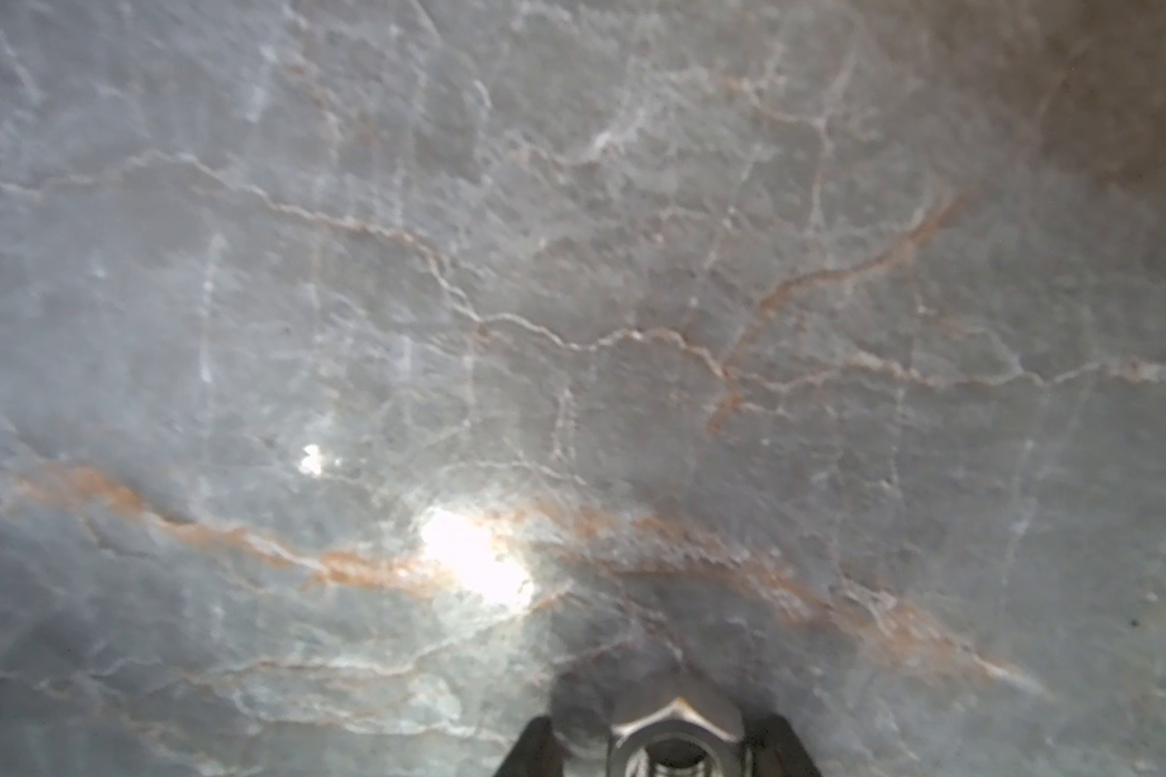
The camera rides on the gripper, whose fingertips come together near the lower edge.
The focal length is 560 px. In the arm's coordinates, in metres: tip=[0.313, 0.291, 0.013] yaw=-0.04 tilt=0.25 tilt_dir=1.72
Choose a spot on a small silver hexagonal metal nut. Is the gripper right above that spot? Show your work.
Small silver hexagonal metal nut: pixel (673, 774)
Spot straight below the gripper: (654, 755)
Error right in the picture: about 0.004 m
Error up in the picture: about -0.002 m
Picture right, in the arm's axes = (cos(yaw), sin(yaw)) = (cos(-0.04), sin(-0.04)) = (0.999, -0.040)
Picture up, in the arm's axes = (-sin(yaw), cos(yaw)) = (0.040, 0.999)
Move = error right * picture right + error up * picture up = 0.004 * (0.999, -0.040) + (-0.002) * (0.040, 0.999) = (0.004, -0.002) m
Goal = tip + move = (0.313, 0.291) + (0.004, -0.002) = (0.317, 0.289) m
Length of the move = sqrt(0.004^2 + (-0.002)^2) = 0.004 m
Lined up (within 0.02 m)? 0.004 < 0.02, so yes
